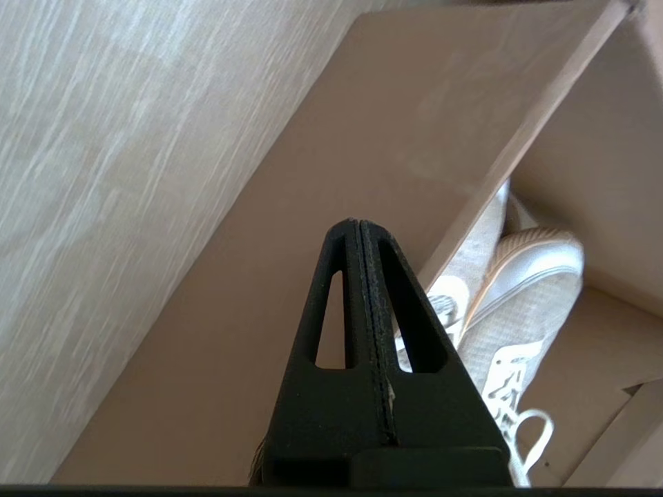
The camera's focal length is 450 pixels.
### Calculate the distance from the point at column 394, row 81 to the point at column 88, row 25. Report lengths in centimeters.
My estimate is 11.4 centimeters.

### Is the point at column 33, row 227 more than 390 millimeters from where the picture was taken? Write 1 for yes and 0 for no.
0

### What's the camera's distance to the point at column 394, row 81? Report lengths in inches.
About 7.0 inches.

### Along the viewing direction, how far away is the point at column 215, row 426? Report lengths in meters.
The depth is 0.166 meters.

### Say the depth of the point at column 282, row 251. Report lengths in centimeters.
Somewhere near 17.8 centimeters.

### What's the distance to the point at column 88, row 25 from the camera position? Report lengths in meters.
I'd estimate 0.156 meters.

